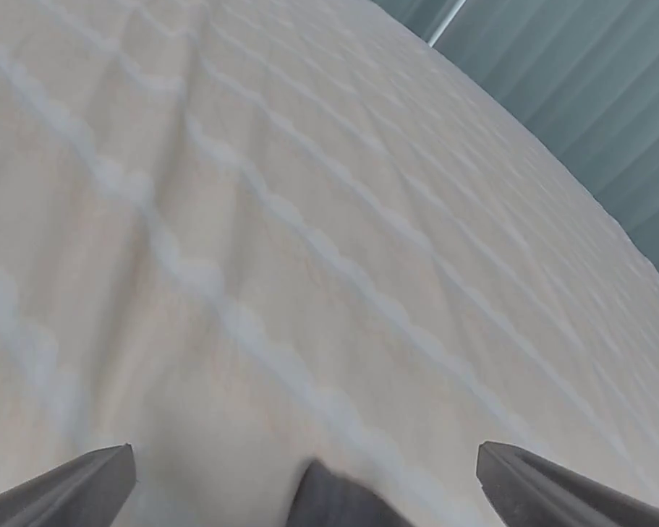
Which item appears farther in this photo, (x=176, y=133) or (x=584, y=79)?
(x=584, y=79)

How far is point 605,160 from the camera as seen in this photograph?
1.196 m

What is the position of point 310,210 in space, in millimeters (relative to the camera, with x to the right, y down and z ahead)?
(-11, -32, 228)

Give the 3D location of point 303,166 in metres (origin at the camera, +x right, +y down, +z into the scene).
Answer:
(-0.018, -0.066, 0.253)

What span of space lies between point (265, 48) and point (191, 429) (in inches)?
14.54

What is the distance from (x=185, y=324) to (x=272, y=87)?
240 mm

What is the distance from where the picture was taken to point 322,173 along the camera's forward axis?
26.0 cm

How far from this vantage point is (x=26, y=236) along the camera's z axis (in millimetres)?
125

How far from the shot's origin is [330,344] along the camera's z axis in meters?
0.177

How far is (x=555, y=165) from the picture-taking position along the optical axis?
0.886 m

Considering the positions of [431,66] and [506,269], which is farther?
[431,66]

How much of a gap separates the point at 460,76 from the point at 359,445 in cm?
99.3

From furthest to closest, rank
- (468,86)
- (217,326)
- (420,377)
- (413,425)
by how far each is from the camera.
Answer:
1. (468,86)
2. (420,377)
3. (413,425)
4. (217,326)

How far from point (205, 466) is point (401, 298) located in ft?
0.483

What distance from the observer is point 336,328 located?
0.185 m

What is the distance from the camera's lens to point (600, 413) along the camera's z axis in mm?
284

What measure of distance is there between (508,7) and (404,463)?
4.820 feet

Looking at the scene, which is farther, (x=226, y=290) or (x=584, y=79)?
(x=584, y=79)

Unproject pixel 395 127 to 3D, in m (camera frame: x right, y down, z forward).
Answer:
(0.071, -0.145, 0.389)

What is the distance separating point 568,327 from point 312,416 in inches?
12.13

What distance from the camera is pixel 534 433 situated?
22.0cm

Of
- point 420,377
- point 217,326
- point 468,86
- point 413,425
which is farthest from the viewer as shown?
point 468,86

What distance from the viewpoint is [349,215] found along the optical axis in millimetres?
246
